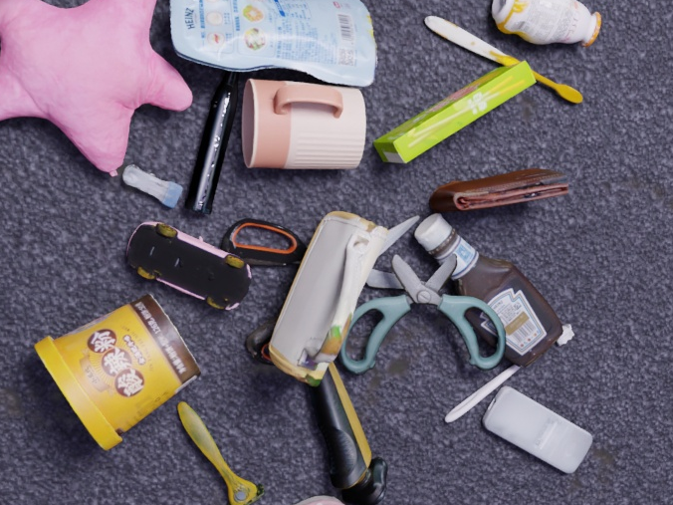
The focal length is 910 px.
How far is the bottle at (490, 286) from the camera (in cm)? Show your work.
Edge pixels: (432, 214), (540, 356)
Actual span across the view ~ 19.2 cm
Apparent span = sqrt((540 - 432)**2 + (356 - 214)**2) = 178 px
Distance from the camera = focal length * actual span / apparent span = 910 * 19.2 / 178 = 98.2 cm
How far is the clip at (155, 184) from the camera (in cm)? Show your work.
Edge pixels: (122, 173), (179, 199)
Actual span across the view ~ 6.1 cm
Apparent span = sqrt((179 - 122)**2 + (199 - 173)**2) = 63 px
Distance from the camera = focal length * actual span / apparent span = 910 * 6.1 / 63 = 88.1 cm
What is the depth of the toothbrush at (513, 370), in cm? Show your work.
Edge pixels: (447, 422), (572, 328)
Actual span across the view ~ 17.7 cm
Apparent span = sqrt((572 - 447)**2 + (422 - 328)**2) = 156 px
Distance from the camera = focal length * actual span / apparent span = 910 * 17.7 / 156 = 103.2 cm
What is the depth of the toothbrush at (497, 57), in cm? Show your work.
Edge pixels: (425, 18), (582, 100)
Actual span across the view ~ 18.6 cm
Apparent span = sqrt((582 - 425)**2 + (100 - 18)**2) = 177 px
Distance from the camera = focal length * actual span / apparent span = 910 * 18.6 / 177 = 95.6 cm
